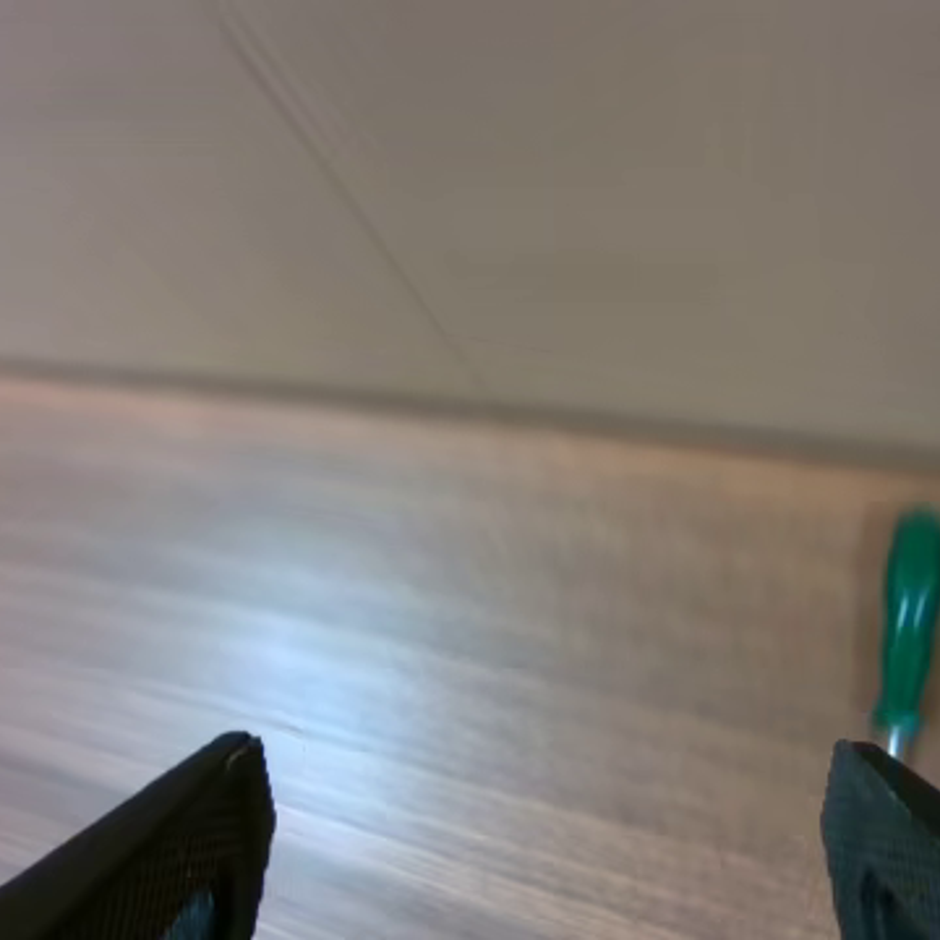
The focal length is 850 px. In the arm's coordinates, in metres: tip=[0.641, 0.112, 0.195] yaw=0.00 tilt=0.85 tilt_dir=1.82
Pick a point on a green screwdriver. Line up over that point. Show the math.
Green screwdriver: pixel (915, 570)
Where the gripper would land: (712, 803)
Offset right in the picture: about 0.070 m
Offset up in the picture: about 0.070 m
Picture right, in the arm's axes = (cos(yaw), sin(yaw)) = (cos(0.00), sin(0.00)) = (1.000, 0.000)
Picture up, in the arm's axes = (-sin(yaw), cos(yaw)) = (0.000, 1.000)
Move = offset right * picture right + offset up * picture up = 0.070 * (1.000, 0.000) + 0.070 * (0.000, 1.000) = (0.070, 0.070) m
New position = tip + move = (0.641, 0.112) + (0.070, 0.070) = (0.711, 0.182) m
Length of the move = sqrt(0.070^2 + 0.070^2) = 0.099 m
Already lined up (within 0.02 m)? 0.099 >= 0.02, so no
